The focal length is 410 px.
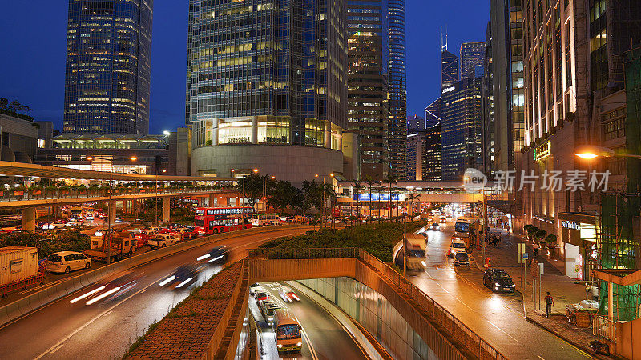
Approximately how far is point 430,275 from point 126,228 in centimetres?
5363

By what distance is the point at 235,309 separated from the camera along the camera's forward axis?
2192 centimetres

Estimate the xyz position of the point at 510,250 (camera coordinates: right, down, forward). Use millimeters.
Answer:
(27108, 10101, 57906)

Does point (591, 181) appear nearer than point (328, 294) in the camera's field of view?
Yes

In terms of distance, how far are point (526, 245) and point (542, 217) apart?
7233mm

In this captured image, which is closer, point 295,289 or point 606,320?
point 606,320

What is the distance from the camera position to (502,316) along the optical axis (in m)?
26.0

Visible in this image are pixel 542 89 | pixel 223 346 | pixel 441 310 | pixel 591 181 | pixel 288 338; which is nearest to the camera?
pixel 223 346

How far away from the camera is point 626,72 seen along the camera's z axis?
1070 inches

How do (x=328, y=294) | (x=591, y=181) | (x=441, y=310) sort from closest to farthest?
(x=441, y=310) < (x=591, y=181) < (x=328, y=294)

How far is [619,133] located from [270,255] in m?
33.1

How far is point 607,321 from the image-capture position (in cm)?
2270

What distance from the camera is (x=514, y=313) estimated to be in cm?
2677

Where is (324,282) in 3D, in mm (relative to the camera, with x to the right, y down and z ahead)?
(432, 12236, 48688)

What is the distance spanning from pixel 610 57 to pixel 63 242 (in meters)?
57.5

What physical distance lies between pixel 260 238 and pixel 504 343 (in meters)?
38.8

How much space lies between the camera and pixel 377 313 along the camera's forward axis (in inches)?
1284

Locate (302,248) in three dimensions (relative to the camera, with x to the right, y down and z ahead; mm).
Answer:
(-1612, 6125, 36344)

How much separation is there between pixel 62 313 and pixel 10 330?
2810 millimetres

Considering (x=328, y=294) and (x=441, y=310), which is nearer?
(x=441, y=310)

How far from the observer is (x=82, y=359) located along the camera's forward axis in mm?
16844

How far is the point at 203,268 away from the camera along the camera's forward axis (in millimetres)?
35812

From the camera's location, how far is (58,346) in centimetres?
1819
